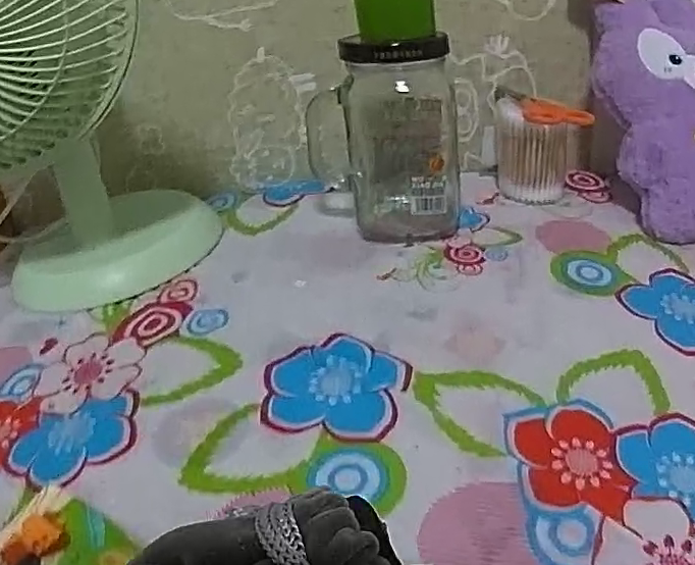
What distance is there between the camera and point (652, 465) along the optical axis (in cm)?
24.5

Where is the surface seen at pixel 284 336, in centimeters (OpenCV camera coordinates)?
(-3.5, 3.0, 35.2)

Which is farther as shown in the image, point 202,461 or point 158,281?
point 158,281

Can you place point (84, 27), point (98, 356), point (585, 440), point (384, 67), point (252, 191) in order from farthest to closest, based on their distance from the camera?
point (252, 191), point (384, 67), point (98, 356), point (84, 27), point (585, 440)

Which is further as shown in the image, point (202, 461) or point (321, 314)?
point (321, 314)

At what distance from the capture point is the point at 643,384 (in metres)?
0.29

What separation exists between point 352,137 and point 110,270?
0.19m

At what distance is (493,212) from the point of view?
474mm

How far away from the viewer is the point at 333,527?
106 mm

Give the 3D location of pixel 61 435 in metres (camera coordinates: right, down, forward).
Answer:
(-0.149, 0.076, 0.296)

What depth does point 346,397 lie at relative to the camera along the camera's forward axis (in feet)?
0.99

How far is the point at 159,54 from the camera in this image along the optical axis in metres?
0.51

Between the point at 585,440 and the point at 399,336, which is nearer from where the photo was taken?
the point at 585,440

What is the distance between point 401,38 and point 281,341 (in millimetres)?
206

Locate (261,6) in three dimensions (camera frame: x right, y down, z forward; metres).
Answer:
(-0.065, -0.236, 0.493)

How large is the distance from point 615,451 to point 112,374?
0.27m

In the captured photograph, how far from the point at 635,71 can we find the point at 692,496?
1.080 ft

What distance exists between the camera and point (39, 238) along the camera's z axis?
19.02 inches

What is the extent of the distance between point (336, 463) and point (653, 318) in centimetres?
21.0

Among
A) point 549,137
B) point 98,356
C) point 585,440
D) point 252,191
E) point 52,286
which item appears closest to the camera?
point 585,440

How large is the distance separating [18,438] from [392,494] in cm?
20.3

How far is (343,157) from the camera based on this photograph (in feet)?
1.74

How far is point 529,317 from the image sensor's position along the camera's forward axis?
34.9 centimetres
